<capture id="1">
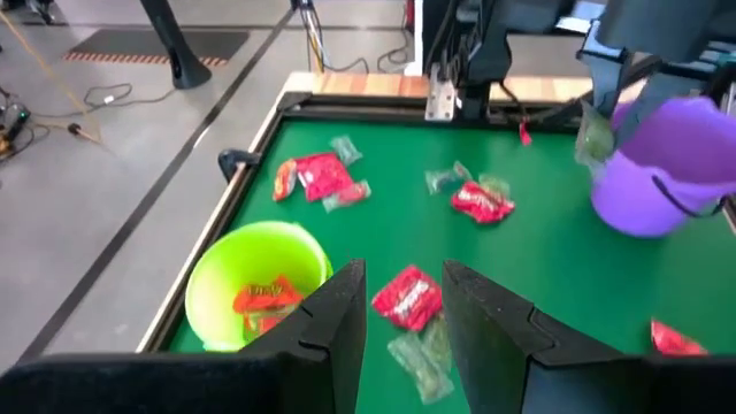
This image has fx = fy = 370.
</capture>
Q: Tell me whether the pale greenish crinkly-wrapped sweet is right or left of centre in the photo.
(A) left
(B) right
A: (B) right
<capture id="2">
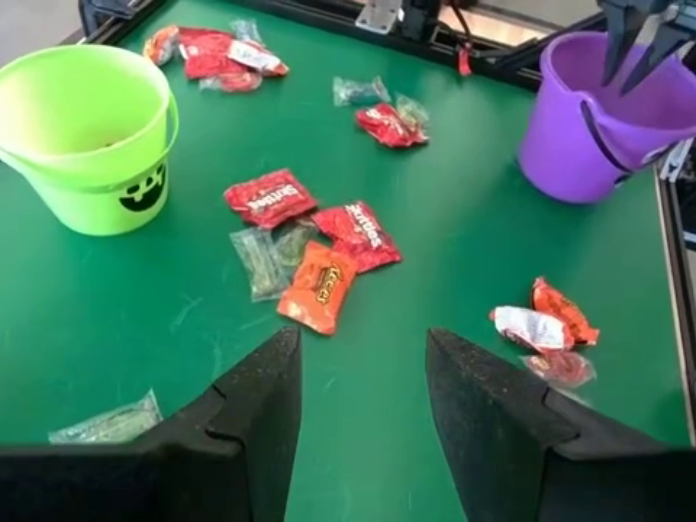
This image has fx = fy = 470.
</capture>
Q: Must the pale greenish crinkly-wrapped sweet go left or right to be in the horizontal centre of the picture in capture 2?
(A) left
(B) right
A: (B) right
